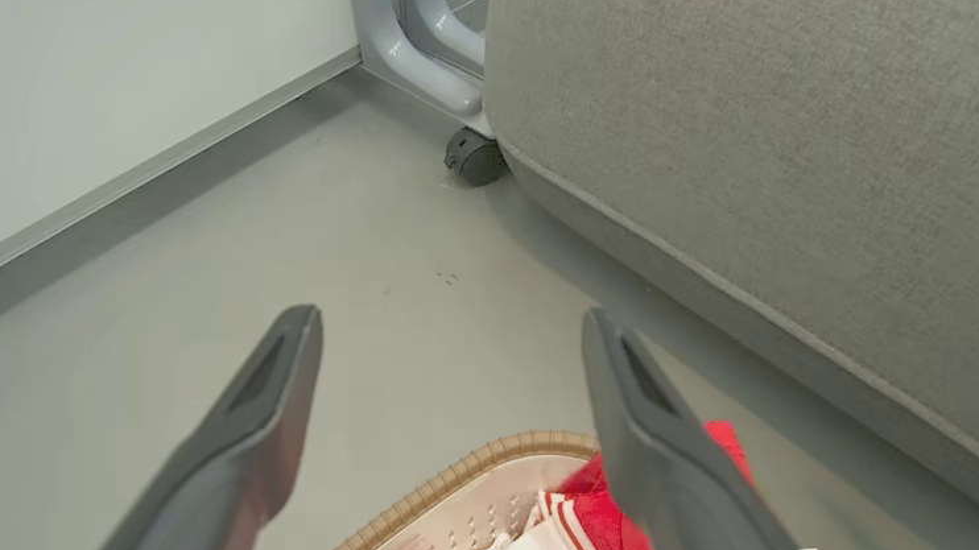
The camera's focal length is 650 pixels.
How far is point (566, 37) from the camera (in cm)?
40.5
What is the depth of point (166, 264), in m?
0.602
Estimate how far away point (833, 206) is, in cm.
32.8
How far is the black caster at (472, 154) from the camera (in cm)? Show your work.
True size ≈ 6.3 cm
Opposite edges: (451, 138), (501, 177)
Size in pixels = √((501 - 451)² + (177 - 138)²) = 63 px
Depth = focal length · true size / size in pixels = 650 · 6.3 / 63 = 65.0 cm
